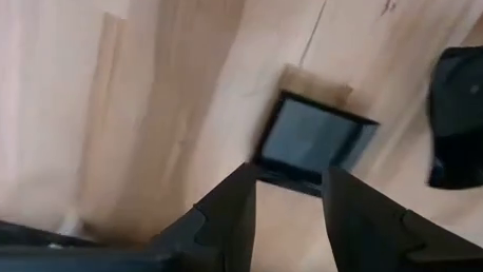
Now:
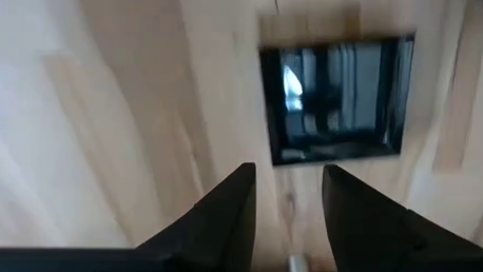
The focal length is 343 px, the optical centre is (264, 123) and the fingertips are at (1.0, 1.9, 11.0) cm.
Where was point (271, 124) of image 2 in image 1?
[254, 141]
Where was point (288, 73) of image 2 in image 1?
[285, 113]
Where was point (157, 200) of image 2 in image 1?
[127, 164]
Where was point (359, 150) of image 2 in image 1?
[304, 185]
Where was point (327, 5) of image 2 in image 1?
[331, 82]
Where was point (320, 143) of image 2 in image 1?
[278, 170]
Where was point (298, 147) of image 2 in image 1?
[265, 165]
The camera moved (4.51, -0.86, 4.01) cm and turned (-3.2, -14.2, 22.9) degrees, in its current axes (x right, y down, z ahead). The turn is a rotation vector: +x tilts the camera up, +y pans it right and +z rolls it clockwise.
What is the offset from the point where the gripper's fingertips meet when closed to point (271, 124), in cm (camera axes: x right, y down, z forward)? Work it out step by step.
In image 1: (254, 141)
Lens distortion: small
With the camera's turn undone = (254, 141) rotated by (3.2, 14.2, -22.9) degrees = (342, 108)
Shift in x = 342 - 271 = 71 px
Pixels from centre = 342 - 264 = 78 px
Depth = (focal length * move right - pixels from centre * move ahead) / shift = (343 * 4.51 - 78 * 4.01) / 71 = (1546.93 - 312.78) / 71 = 1234.15 / 71 = 17.4 cm
Right of the camera = (x - centre x) * depth / focal length = (271 - 264) * 17.4 / 343 = 0.4 cm
Down from the camera = (y - centre y) * depth / focal length = (124 - 123) * 17.4 / 343 = 0.1 cm
Offset = (right, down, depth) - fingertips = (0.4, 0.1, 17.4) - (1.0, 1.9, 11.0) = (-0.6, -1.8, 6.4) cm
Between the fingers? no
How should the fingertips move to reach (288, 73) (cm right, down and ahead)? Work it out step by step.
In image 1: (285, 113)
Lens distortion: small
With the camera's turn undone = (285, 113) rotated by (3.2, 14.2, -22.9) degrees = (362, 68)
Shift in x = 362 - 288 = 74 px
Pixels from centre = 362 - 264 = 98 px
Depth = (focal length * move right - pixels from centre * move ahead) / shift = (343 * 4.51 - 98 * 4.01) / 74 = (1546.93 - 392.98) / 74 = 1153.95 / 74 = 15.6 cm
Right of the camera = (x - centre x) * depth / focal length = (288 - 264) * 15.6 / 343 = 1.1 cm
Down from the camera = (y - centre y) * depth / focal length = (73 - 123) * 15.6 / 343 = -2.3 cm
Offset = (right, down, depth) - fingertips = (1.1, -2.3, 15.6) - (1.0, 1.9, 11.0) = (0.1, -4.2, 4.6) cm
Between the fingers? no
